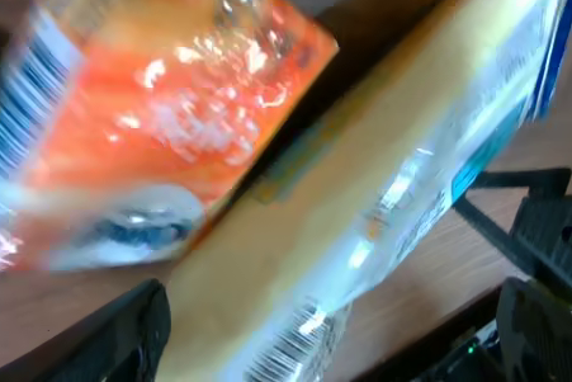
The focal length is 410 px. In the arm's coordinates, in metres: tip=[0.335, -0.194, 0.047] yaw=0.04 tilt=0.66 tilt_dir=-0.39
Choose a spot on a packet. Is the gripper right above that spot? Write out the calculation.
Packet: pixel (143, 116)
Going straight down, the gripper lands at: (273, 224)
Offset right in the image ≈ -0.021 m
Offset up in the image ≈ 0.042 m
Image right, in the arm's axes = (cos(yaw), sin(yaw)) = (cos(0.04), sin(0.04)) = (0.999, 0.040)
Image up, in the arm's axes = (-sin(yaw), cos(yaw)) = (-0.040, 0.999)
Move = offset right * image right + offset up * image up = -0.021 * (0.999, 0.040) + 0.042 * (-0.040, 0.999) = (-0.023, 0.041) m
Target = tip + move = (0.335, -0.194) + (-0.023, 0.041) = (0.312, -0.153) m
Distance to move = sqrt((-0.023)^2 + 0.041^2) = 0.047 m
Lined up (within 0.02 m)? 0.047 >= 0.02, so no
